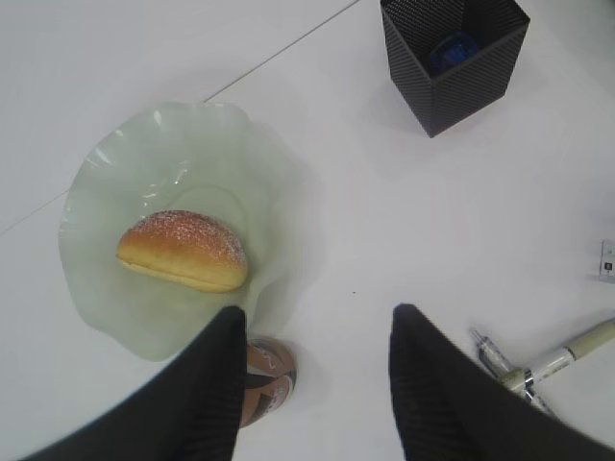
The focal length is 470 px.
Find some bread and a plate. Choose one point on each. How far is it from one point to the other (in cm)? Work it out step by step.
Bread: at (183, 247), depth ≈ 37.8 cm
Plate: at (193, 157), depth ≈ 44.6 cm
Offset across the image ≈ 8.0 cm
Depth offset = 44.6 − 37.8 = 6.8 cm
Distance = √(offset across the image² + depth offset²) = √(8.0² + 6.8²) = 10.5 cm
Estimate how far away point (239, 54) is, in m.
0.48
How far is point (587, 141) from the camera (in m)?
0.38
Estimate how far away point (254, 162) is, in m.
0.42
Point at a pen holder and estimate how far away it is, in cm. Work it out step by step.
Location: (440, 96)
Opposite edges: (389, 68), (512, 68)
Apparent size = 512 − 389 = 123 px
Physical size ≈ 9.6 cm
Depth = focal length × physical size ÷ apparent size = 470 × 9.6 ÷ 123 = 36.7 cm
